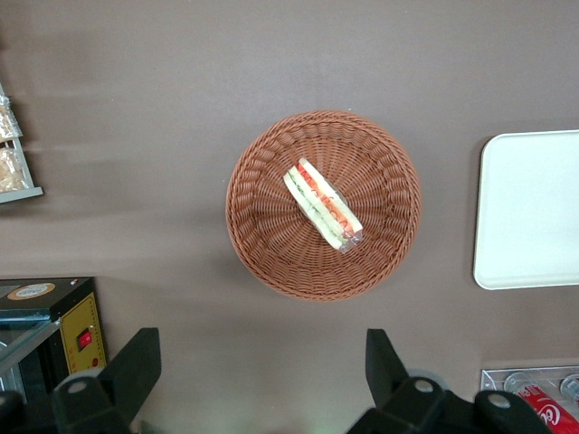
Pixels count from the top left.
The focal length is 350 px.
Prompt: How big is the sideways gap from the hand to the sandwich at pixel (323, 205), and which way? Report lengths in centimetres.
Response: 5.7 centimetres right.

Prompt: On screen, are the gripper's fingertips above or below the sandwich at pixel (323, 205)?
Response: Below.

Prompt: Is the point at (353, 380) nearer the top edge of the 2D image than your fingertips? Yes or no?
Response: No.

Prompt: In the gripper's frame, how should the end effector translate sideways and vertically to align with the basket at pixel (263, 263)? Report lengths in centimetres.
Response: 3.1 centimetres left, 8.1 centimetres down.

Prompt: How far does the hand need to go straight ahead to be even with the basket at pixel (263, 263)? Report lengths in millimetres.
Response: Approximately 393 millimetres.

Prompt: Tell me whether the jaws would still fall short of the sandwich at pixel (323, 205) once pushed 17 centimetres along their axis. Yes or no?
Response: Yes.

